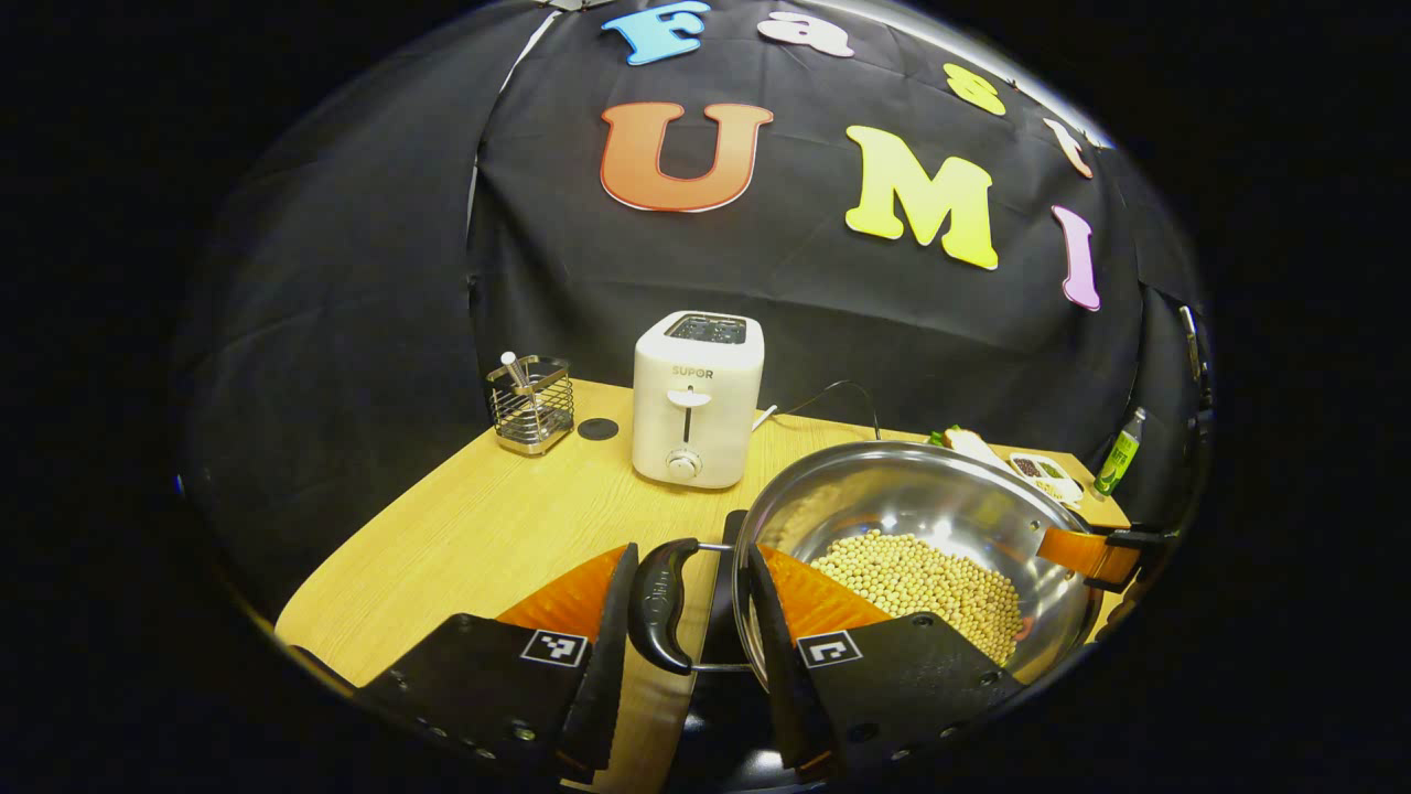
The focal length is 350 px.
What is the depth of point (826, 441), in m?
0.48
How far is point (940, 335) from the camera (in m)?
0.53
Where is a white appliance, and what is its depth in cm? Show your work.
Position in the image: (698, 367)
Edge pixels: (634, 390), (755, 406)
Apparent size = √((755 - 634)² + (406 - 390)²) = 122 px
Real size ≈ 10.8 cm
Distance = focal length × real size / apparent size = 350 × 10.8 / 122 = 31.0 cm
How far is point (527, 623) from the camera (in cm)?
7.3
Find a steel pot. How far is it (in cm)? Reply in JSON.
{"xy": [894, 486], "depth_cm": 23.4}
